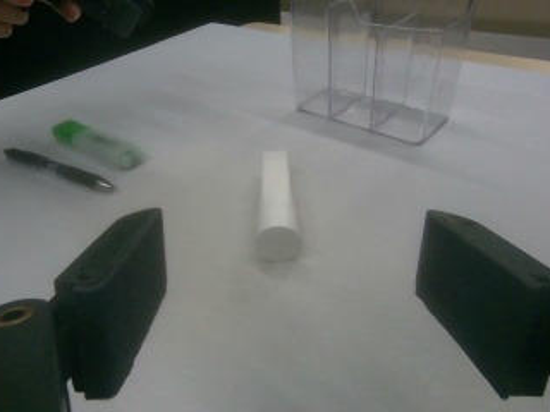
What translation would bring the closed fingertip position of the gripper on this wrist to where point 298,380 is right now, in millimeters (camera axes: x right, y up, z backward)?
(7, -70, -52)

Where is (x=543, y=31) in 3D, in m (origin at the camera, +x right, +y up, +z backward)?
(0.992, 0.645, -1.419)

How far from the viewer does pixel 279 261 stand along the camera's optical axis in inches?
8.57

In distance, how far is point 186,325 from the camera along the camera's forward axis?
189 mm

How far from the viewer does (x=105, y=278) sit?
6.4cm

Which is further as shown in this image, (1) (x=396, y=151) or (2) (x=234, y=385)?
(1) (x=396, y=151)

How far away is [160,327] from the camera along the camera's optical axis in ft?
0.623

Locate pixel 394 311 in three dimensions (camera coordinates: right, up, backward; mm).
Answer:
(59, -52, -187)

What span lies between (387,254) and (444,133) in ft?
0.490

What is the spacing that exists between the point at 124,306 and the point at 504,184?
26.1 centimetres

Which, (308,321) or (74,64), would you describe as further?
(74,64)

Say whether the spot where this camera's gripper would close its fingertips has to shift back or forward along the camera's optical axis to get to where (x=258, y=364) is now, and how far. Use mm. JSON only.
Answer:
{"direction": "forward", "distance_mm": 58}

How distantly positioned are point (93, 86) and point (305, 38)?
0.294 m

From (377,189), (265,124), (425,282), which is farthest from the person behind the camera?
(265,124)

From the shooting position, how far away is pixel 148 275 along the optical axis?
0.084 metres

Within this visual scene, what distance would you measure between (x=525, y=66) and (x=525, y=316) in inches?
19.04

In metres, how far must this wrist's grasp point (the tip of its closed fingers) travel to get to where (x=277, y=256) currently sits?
0.105

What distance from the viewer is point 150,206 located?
0.267 metres

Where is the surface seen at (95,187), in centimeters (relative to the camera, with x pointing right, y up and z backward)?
(-14.1, 1.4, -28.7)

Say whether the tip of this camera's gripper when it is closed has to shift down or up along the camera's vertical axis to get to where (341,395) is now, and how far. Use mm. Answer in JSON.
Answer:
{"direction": "down", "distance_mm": 73}

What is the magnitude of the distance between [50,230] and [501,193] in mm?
305

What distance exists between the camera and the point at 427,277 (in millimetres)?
103

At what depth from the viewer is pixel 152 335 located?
18.6cm

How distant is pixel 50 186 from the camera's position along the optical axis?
29.8 centimetres

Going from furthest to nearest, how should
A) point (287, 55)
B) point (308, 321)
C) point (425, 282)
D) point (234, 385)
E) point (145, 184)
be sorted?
point (287, 55)
point (145, 184)
point (308, 321)
point (234, 385)
point (425, 282)

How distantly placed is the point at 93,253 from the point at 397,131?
27.6 centimetres

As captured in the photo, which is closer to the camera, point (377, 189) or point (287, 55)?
point (377, 189)
